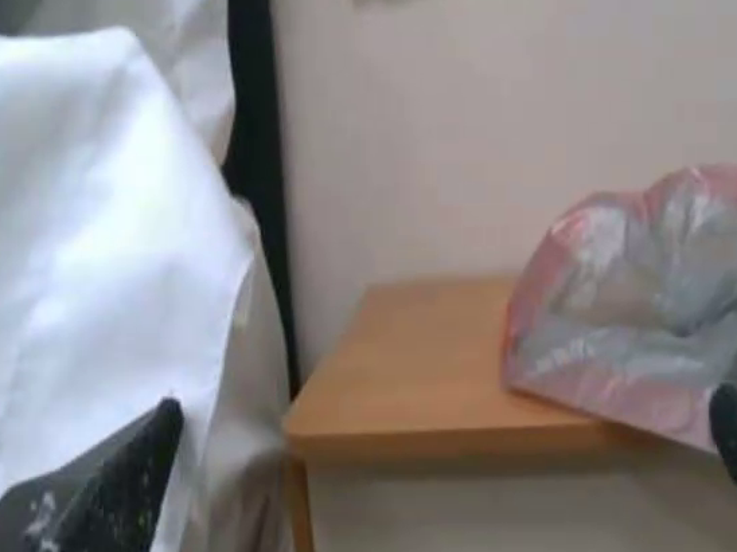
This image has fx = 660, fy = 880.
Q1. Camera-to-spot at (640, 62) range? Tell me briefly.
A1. The spot at (640, 62) sits 66.3cm from the camera.

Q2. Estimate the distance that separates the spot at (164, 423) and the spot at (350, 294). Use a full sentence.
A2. A straight line from the spot at (164, 423) to the spot at (350, 294) would be 62.6cm long.

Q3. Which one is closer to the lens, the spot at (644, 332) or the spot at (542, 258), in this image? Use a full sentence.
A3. Out of the spot at (644, 332) and the spot at (542, 258), closest to the camera is the spot at (644, 332).

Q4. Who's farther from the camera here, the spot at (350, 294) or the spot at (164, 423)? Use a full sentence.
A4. In this photo, of the spot at (350, 294) and the spot at (164, 423), the more distant one is the spot at (350, 294).

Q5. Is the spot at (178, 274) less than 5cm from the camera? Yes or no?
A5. no

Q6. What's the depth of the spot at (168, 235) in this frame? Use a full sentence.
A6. In this image, the depth of the spot at (168, 235) is roughly 13.6cm.

